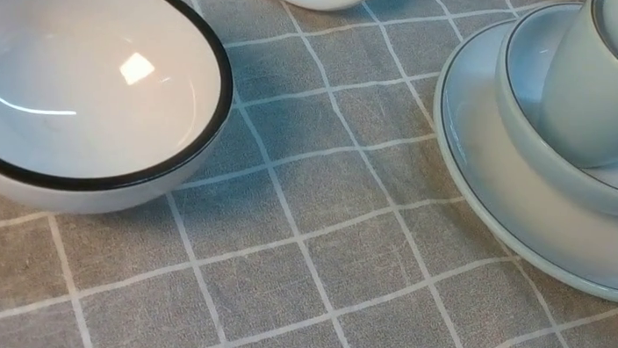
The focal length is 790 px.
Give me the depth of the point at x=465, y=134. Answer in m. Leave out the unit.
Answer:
0.395
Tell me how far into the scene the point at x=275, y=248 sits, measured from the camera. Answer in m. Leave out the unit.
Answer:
0.350
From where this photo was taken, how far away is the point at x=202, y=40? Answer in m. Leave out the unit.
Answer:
0.339
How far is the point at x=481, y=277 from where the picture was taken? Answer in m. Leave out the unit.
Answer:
0.359
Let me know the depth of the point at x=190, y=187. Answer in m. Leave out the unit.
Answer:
0.358
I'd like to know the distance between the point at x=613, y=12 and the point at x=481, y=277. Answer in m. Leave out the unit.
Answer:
0.134
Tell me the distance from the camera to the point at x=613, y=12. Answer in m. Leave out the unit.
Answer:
0.351
